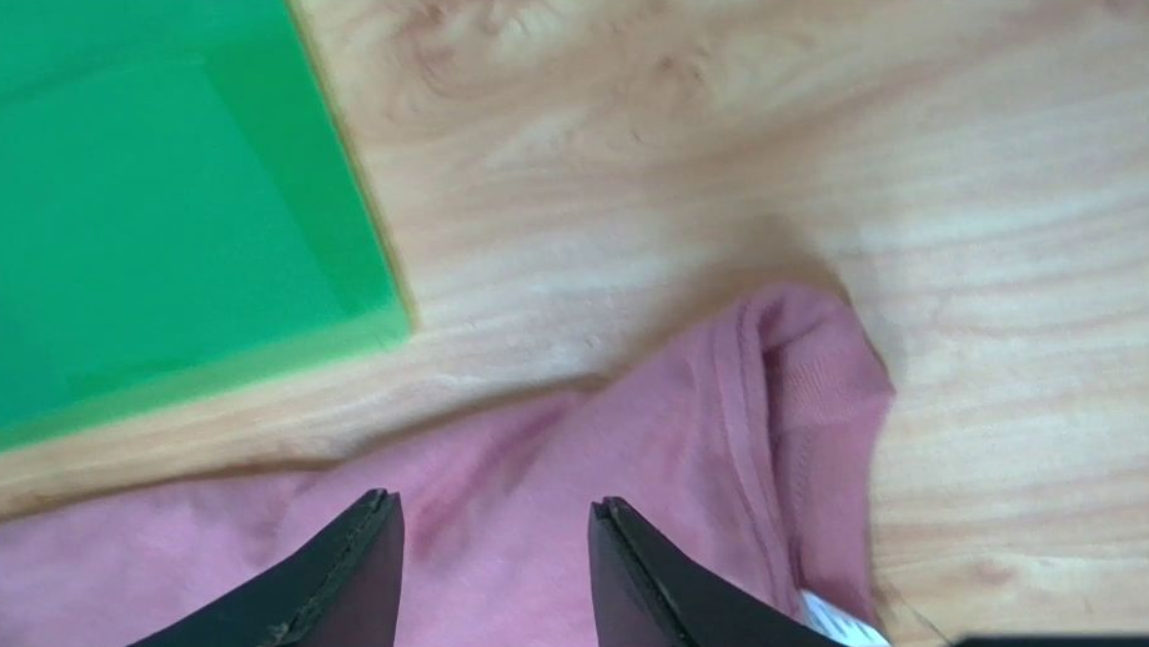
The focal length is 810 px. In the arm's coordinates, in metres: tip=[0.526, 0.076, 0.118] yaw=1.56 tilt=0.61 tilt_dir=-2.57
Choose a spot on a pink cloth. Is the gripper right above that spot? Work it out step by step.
Pink cloth: at (728, 436)
Where the gripper would land: (612, 351)
Error right in the image ≈ 0.035 m
Error up in the image ≈ -0.017 m
Image right, in the arm's axes = (cos(yaw), sin(yaw)) = (cos(1.56), sin(1.56)) = (0.011, 1.000)
Image up, in the arm's axes = (-sin(yaw), cos(yaw)) = (-1.000, 0.011)
Move = error right × image right + error up × image up = 0.035 × (0.011, 1.000) + (-0.017) × (-1.000, 0.011) = (0.017, 0.035) m
New position = tip + move = (0.526, 0.076) + (0.017, 0.035) = (0.543, 0.111) m
Distance to move = √(0.017² + 0.035²) = 0.039 m
Lined up (within 0.02 m)? 0.039 ≥ 0.02, so no
